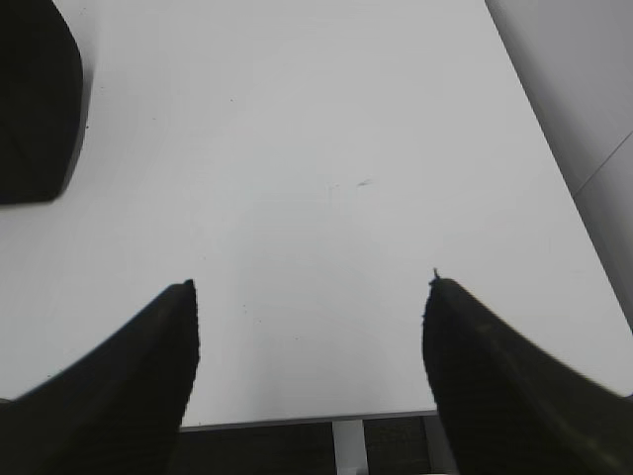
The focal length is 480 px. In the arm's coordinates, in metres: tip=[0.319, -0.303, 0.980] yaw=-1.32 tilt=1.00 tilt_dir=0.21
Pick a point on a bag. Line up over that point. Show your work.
Bag: pixel (36, 99)
Going straight down, the gripper lands at: (288, 446)
Error right in the picture ≈ -0.180 m
Error up in the picture ≈ 0.215 m
Picture right, in the arm's axes = (cos(yaw), sin(yaw)) = (cos(-1.32), sin(-1.32)) = (0.248, -0.969)
Picture up, in the arm's axes = (-sin(yaw), cos(yaw)) = (0.969, 0.248)
Move = error right * picture right + error up * picture up = -0.180 * (0.248, -0.969) + 0.215 * (0.969, 0.248) = (0.164, 0.228) m
Goal = tip + move = (0.319, -0.303) + (0.164, 0.228) = (0.483, -0.075) m
Distance to move = sqrt(0.164^2 + 0.228^2) = 0.281 m
Lined up to begin with (within 0.02 m)? 0.281 >= 0.02, so no
